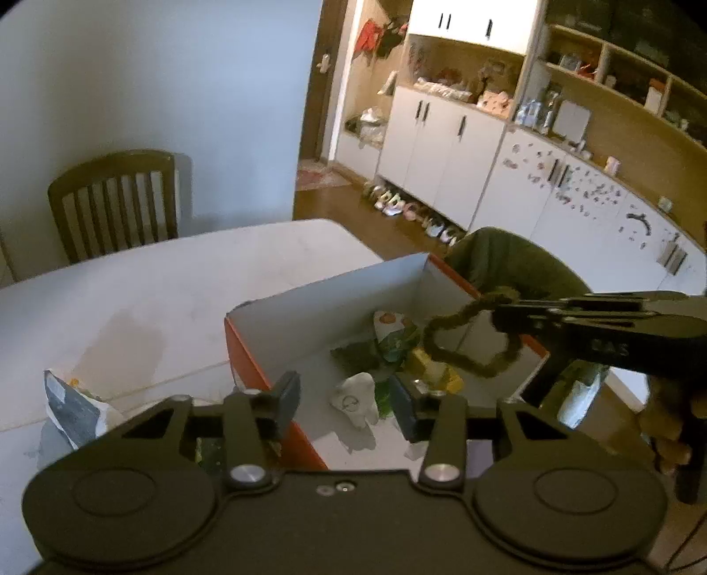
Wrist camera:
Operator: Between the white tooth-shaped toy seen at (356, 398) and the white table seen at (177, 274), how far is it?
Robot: A string stretched from the white table seen at (177, 274) to the white tooth-shaped toy seen at (356, 398) would measure 34.1cm.
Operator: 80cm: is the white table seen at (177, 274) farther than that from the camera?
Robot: No.
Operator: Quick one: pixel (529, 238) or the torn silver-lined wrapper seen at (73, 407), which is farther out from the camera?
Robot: Between the torn silver-lined wrapper seen at (73, 407) and pixel (529, 238), the greater distance from the camera belongs to pixel (529, 238).
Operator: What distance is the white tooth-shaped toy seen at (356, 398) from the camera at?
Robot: Looking through the camera, the white tooth-shaped toy seen at (356, 398) is about 33.3cm away.
